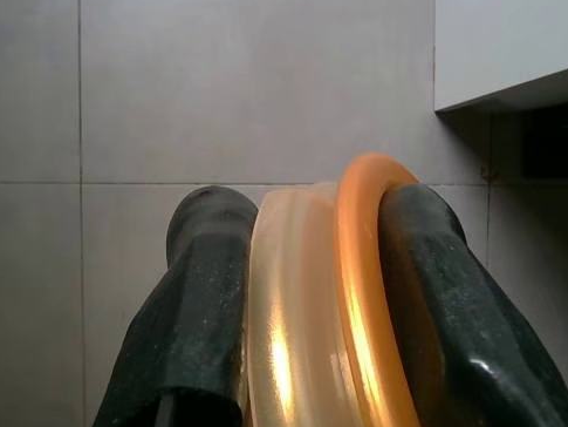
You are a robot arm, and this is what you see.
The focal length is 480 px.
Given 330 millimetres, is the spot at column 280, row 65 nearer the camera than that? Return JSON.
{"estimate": false}

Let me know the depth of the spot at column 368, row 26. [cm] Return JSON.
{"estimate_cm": 65.6}

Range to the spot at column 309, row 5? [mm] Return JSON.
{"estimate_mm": 647}

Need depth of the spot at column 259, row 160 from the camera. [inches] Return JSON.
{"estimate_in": 25.9}

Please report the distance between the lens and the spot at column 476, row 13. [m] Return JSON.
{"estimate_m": 0.550}

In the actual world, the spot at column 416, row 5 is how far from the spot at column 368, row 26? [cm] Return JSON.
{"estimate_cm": 7.7}

